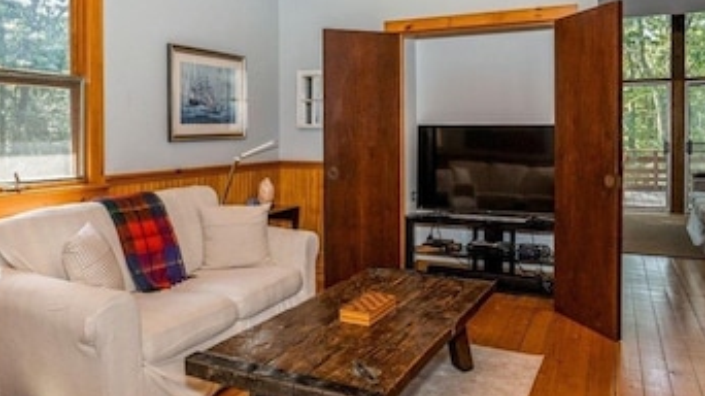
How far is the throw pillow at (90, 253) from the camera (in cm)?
248.0
